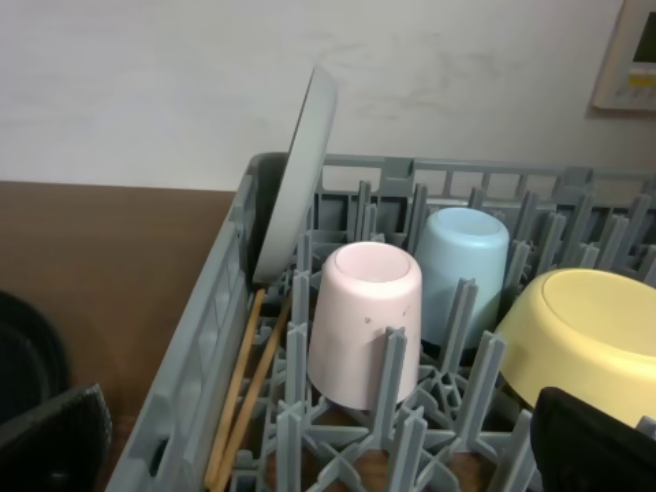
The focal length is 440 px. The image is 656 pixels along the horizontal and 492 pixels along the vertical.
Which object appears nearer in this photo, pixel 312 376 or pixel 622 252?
pixel 312 376

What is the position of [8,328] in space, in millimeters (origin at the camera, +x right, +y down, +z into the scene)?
(-259, 67, 350)

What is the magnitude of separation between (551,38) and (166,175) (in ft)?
1.717

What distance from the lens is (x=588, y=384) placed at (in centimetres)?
23.0

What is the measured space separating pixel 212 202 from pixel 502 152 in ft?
1.294

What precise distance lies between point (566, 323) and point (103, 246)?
1.460 ft

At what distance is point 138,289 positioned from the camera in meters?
0.413

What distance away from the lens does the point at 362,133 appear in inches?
23.12

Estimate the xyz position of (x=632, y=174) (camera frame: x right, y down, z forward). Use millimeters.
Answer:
(316, -75, 465)

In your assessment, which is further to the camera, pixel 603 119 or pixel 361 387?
pixel 603 119

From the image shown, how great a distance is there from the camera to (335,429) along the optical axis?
0.268 meters

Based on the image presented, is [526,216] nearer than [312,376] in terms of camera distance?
No

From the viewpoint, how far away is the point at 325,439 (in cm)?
26.9

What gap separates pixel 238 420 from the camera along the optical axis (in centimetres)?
26.2

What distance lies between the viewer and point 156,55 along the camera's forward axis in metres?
0.540

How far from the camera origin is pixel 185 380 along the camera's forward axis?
0.678 ft

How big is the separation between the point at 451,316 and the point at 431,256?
0.043 m
